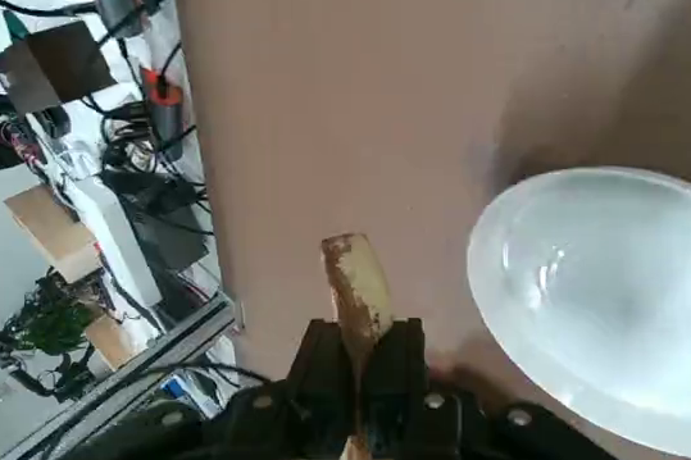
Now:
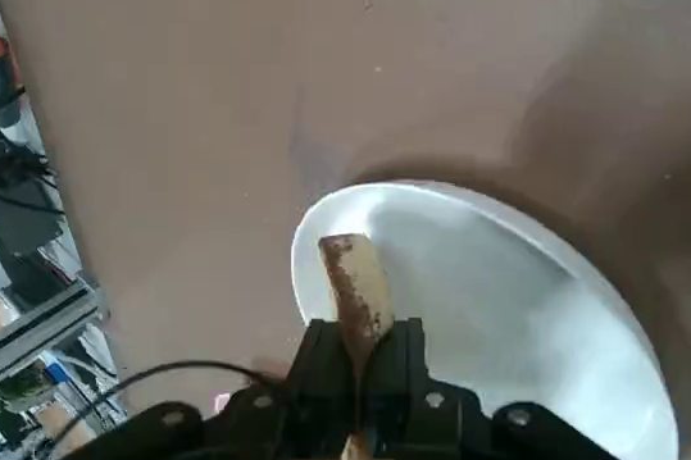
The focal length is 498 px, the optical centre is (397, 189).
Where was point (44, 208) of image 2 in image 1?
[196, 230]
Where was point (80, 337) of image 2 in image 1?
[208, 350]
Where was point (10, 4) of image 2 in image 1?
[198, 59]
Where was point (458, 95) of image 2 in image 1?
[631, 101]
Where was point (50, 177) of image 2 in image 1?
[206, 202]
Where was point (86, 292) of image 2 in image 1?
[225, 306]
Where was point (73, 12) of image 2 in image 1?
[260, 60]
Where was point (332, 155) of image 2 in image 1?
[504, 160]
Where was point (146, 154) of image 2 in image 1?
[312, 174]
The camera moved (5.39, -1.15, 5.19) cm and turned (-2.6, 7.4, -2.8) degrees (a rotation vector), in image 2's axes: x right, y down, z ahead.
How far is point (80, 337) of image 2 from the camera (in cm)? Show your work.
Same point in image 1: (208, 350)
Lens distortion: small
With the camera's turn undone = (208, 350) rotated by (2.6, -7.4, 2.8) degrees = (126, 323)
Disparity in x = 126 − 80 = 46 px
Pixels from centre = 126 − 397 = -271 px
Depth = (focal length × move right − pixels from centre × move ahead) / disparity = (498 × 5.39 − (-271) × 5.19) / 46 = (2684.22 − (-1406.49)) / 46 = 4090.71 / 46 = 88.9 cm
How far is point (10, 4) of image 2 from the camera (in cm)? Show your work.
Same point in image 1: (198, 59)
Lens distortion: small
With the camera's turn undone = (198, 59) rotated by (2.6, -7.4, 2.8) degrees = (123, 13)
Disparity in x = 123 − 10 = 113 px
Pixels from centre = 123 − 397 = -274 px
Depth = (focal length × move right − pixels from centre × move ahead) / disparity = (498 × 5.39 − (-274) × 5.19) / 113 = (2684.22 − (-1422.06)) / 113 = 4106.28 / 113 = 36.3 cm
